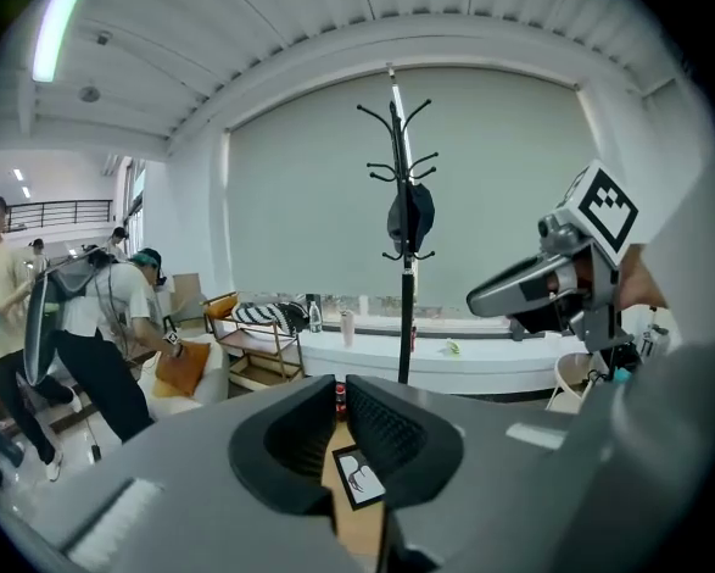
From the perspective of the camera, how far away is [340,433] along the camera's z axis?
1.817 ft

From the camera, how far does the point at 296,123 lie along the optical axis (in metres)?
1.23

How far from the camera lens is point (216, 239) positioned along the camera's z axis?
59.25 inches

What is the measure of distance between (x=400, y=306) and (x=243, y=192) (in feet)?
5.95

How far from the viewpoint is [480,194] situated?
1.05 m

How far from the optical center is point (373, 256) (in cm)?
130.2

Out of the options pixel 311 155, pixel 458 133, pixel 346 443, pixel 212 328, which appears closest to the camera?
pixel 346 443

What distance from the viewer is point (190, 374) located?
921 millimetres

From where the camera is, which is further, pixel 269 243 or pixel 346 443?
pixel 269 243

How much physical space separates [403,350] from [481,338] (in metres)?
0.92

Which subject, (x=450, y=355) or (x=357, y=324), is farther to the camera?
(x=357, y=324)

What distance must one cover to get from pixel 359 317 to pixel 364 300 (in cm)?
16.4

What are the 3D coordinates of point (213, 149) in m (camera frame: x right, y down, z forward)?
(-1.452, -1.436, 1.312)

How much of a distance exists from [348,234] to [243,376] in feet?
4.60

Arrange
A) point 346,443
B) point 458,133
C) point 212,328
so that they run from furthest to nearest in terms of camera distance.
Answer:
point 212,328
point 458,133
point 346,443

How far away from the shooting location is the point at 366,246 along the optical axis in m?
1.30

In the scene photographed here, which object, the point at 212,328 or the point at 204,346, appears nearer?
the point at 204,346

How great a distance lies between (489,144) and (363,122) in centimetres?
91.4

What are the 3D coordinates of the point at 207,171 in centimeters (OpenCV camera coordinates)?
(-147.7, -117.3, 132.8)

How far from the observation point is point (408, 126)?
1056mm

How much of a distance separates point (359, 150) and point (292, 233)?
0.83m

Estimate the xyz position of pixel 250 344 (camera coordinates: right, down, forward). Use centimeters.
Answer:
(-79.9, 43.6, 121.1)

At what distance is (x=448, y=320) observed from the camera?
57.71 inches
